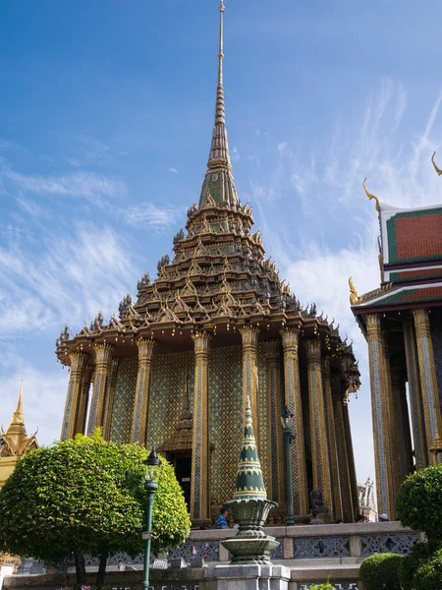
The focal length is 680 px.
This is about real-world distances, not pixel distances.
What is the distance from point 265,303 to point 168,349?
4.65m

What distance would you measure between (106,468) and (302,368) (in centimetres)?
1627

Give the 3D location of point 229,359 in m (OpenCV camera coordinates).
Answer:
(0.34, 2.60, 27.64)

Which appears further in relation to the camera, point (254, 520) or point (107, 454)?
point (107, 454)

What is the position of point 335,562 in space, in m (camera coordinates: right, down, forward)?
(2.28, 5.34, 13.64)

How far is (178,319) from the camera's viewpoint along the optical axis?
87.1 feet

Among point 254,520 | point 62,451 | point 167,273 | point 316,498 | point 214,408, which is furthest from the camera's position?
point 167,273

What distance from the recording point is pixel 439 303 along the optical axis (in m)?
21.9

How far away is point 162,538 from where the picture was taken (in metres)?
13.9

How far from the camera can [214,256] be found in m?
30.8

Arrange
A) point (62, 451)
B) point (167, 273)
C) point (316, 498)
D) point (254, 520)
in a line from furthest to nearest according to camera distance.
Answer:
1. point (167, 273)
2. point (316, 498)
3. point (62, 451)
4. point (254, 520)

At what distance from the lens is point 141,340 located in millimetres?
26656

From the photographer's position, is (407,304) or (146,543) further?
(407,304)

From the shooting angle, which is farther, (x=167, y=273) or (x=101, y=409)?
(x=167, y=273)

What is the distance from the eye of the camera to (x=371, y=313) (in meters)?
22.8

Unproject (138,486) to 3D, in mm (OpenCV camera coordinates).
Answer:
(-1714, 3944, 14125)

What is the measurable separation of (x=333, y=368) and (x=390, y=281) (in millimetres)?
7092

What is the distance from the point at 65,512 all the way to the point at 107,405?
45.7ft

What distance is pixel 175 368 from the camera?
28.1 m

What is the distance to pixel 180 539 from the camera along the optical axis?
14.2m

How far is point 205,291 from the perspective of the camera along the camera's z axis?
29312 mm

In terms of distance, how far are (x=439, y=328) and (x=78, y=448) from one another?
44.7 feet

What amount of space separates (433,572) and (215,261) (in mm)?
22014
